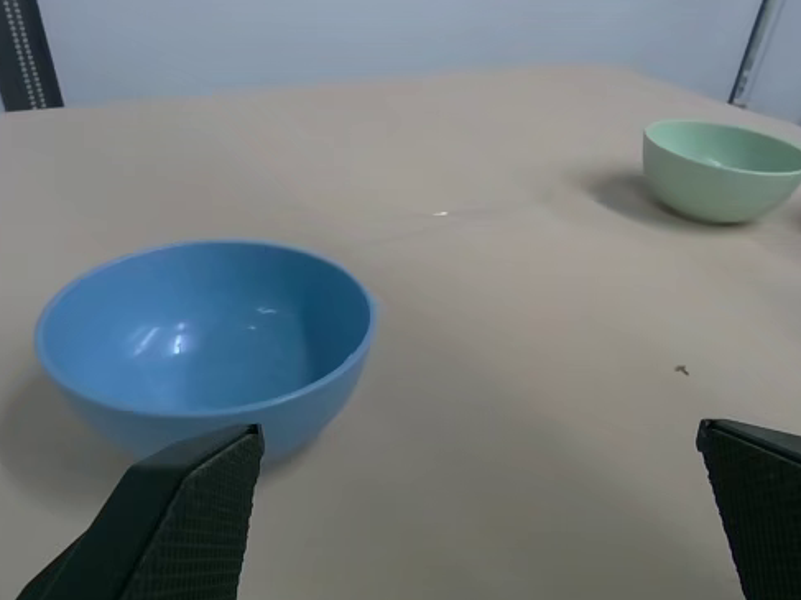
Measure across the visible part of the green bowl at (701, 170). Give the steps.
Physical span ≈ 10.8 cm
Edges: (644, 163), (799, 184)
Span in the image = √((799 − 644)² + (184 − 163)²) = 156 px
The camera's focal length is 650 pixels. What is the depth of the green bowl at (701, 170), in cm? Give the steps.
Depth = focal length × physical span ÷ span in the image = 650 × 10.8 ÷ 156 = 45.0 cm
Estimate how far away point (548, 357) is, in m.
0.34
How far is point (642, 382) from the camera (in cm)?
33.0
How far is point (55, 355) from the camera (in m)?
0.23
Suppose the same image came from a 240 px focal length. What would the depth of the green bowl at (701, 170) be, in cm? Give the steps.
Depth = focal length × physical span ÷ span in the image = 240 × 10.8 ÷ 156 = 16.6 cm
